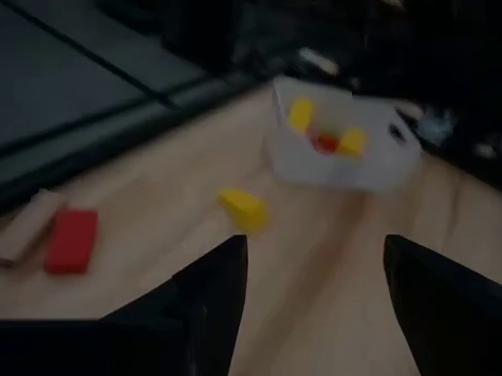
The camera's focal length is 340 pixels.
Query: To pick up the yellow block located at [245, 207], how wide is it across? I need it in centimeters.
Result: 3.4cm
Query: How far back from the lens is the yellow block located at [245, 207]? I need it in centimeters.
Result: 37.2cm
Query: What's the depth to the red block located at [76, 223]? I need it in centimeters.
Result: 30.4cm
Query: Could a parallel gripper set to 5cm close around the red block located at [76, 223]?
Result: Yes
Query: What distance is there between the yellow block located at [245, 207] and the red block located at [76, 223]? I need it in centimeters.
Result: 15.9cm
